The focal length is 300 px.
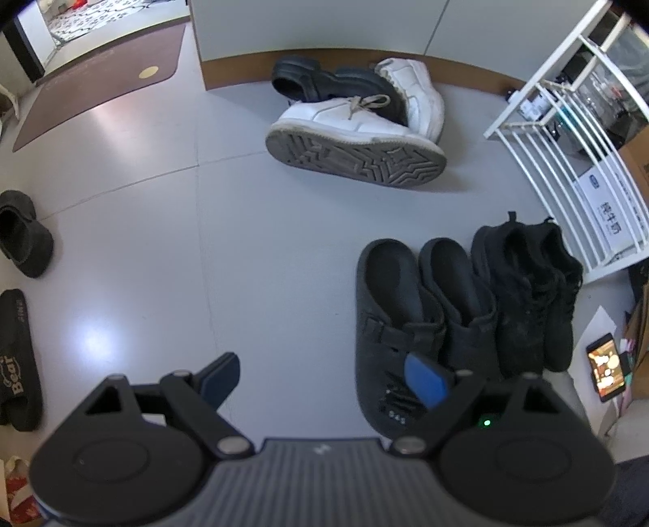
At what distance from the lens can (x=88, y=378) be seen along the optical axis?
364 millimetres

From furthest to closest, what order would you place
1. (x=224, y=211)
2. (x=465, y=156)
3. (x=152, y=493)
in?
(x=465, y=156), (x=224, y=211), (x=152, y=493)

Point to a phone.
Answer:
(607, 367)

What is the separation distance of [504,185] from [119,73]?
3.439 ft

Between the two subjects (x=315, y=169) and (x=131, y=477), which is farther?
(x=315, y=169)

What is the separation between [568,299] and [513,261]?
0.126 m

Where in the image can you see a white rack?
(568, 154)

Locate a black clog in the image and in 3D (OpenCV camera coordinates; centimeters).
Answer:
(325, 81), at (0.3, -37.4, 45.5)

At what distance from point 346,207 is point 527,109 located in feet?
2.327

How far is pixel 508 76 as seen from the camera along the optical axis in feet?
1.886

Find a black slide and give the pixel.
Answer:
(16, 361)

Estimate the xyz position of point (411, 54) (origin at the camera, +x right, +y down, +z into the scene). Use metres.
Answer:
(0.204, -0.537, 0.520)

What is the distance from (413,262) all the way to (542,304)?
0.733 feet

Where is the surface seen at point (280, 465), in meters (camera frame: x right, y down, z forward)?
(-0.009, 0.037, 0.053)

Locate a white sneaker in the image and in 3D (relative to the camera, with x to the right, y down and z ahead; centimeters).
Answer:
(353, 150), at (4.7, -21.1, 43.1)

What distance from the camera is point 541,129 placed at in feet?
2.033

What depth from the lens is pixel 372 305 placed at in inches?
14.76

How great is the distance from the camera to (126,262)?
0.421 meters

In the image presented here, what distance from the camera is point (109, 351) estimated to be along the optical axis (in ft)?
1.254

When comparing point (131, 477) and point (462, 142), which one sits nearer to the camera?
point (131, 477)

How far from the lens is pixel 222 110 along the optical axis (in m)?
0.517

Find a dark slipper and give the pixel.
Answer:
(24,235)

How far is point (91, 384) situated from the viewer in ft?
1.188
